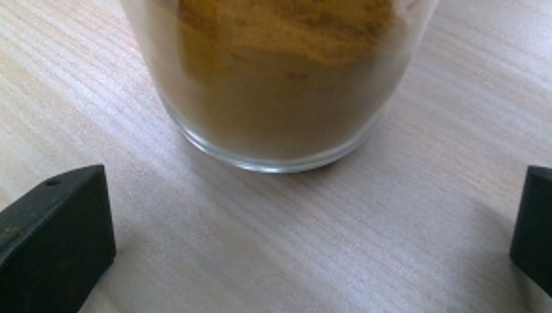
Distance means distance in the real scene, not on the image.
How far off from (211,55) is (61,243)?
5.1 centimetres

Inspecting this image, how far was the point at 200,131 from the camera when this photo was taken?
0.134 m

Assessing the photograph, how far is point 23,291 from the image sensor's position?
0.227ft

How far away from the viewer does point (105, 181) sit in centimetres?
9.5

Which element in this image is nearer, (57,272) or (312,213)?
(57,272)

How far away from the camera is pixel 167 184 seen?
0.145 metres

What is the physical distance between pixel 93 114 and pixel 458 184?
0.137 meters

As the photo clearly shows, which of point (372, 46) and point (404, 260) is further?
point (404, 260)

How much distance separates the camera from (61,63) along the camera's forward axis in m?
0.169

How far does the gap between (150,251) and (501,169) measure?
124 mm

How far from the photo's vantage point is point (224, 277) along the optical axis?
13.1cm

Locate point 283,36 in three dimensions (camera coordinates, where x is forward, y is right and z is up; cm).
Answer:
(8.8, 0.2, 2.6)

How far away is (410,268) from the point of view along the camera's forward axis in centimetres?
13.2

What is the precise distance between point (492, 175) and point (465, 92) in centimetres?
3.5

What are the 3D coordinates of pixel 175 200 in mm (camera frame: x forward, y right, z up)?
(143, -35, -15)

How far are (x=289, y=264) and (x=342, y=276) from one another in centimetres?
1.7

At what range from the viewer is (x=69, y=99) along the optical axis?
0.161 meters

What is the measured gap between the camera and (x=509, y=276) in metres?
0.130

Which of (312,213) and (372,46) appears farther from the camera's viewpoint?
(312,213)

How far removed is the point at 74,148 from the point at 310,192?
88 mm

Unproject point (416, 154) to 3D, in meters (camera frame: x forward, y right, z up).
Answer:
(0.148, 0.050, 0.001)
